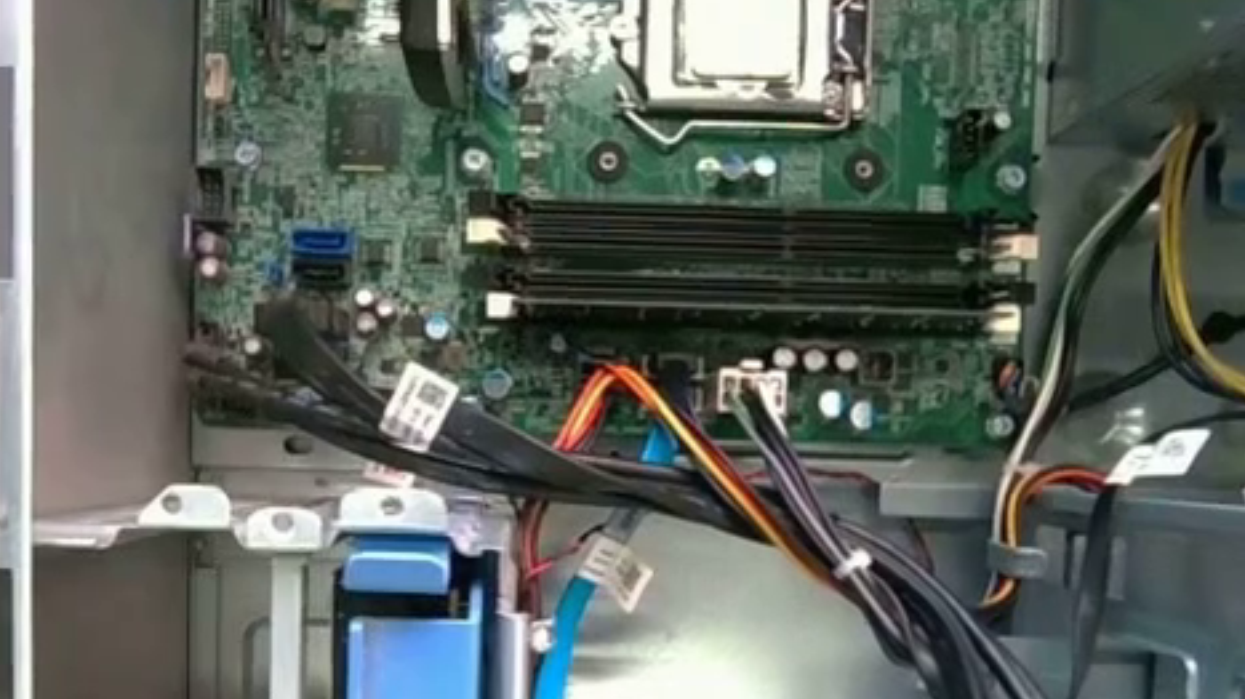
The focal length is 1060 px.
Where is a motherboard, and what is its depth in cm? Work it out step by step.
Position in the image: (681, 118)
Edge pixels: (198, 131), (1032, 153)
Span in the image = √((1032 − 198)² + (153 − 131)²) = 834 px
True span ≈ 24.4 cm
Distance = focal length × true span ÷ span in the image = 1060 × 24.4 ÷ 834 = 31.0 cm
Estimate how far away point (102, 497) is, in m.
0.24
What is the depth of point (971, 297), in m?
0.30
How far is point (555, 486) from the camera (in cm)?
25.3
